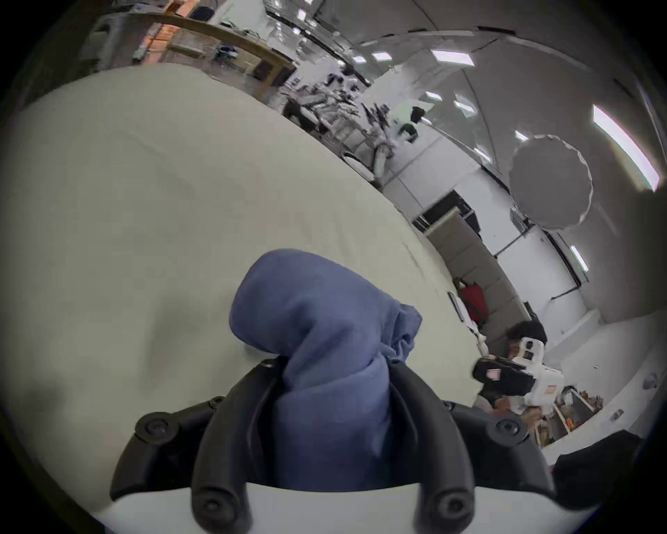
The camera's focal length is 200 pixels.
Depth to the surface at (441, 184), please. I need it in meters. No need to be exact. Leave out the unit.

2.68

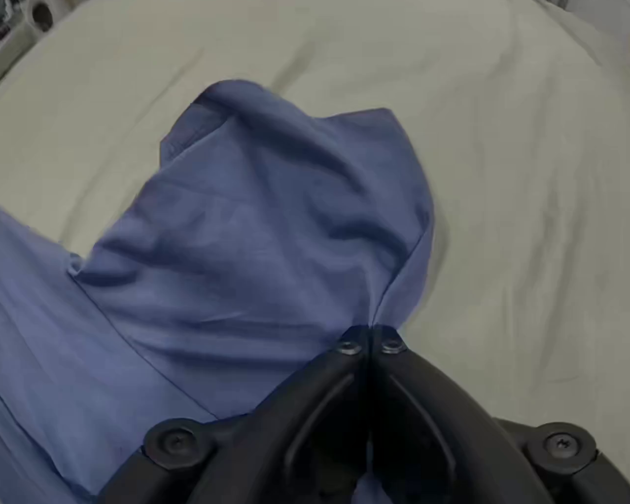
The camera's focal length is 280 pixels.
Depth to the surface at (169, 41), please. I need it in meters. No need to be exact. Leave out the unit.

0.24

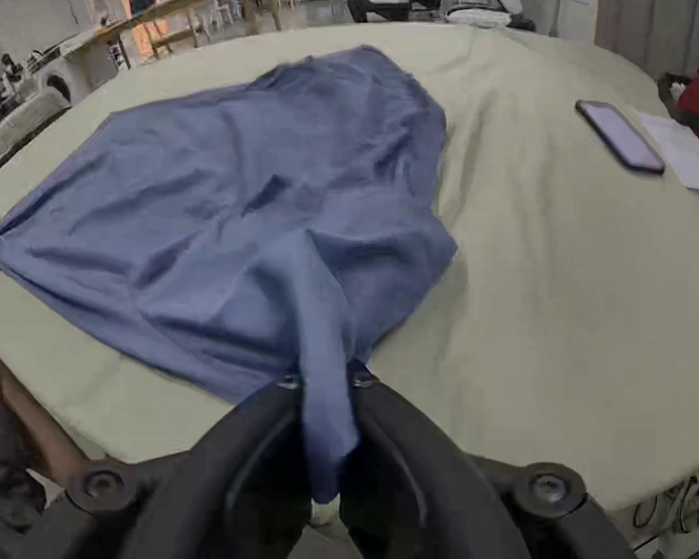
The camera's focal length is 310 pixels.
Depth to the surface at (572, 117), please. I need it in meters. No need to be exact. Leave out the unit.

0.31

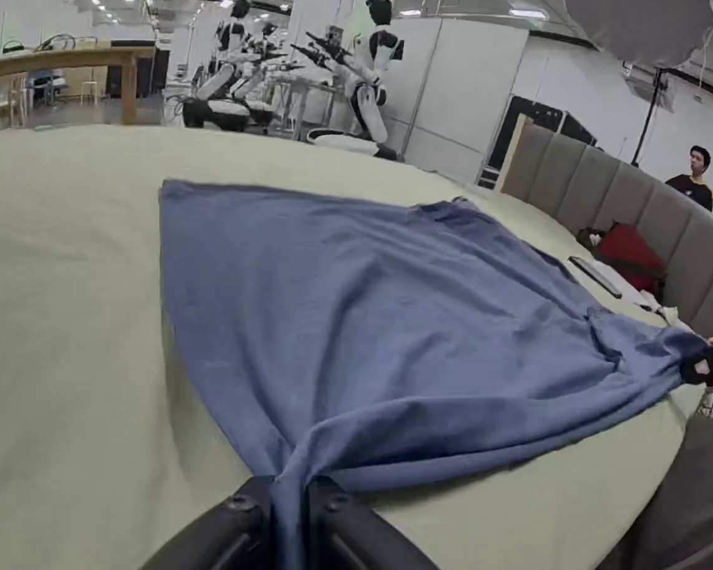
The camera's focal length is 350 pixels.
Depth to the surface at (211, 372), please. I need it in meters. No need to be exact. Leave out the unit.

0.18

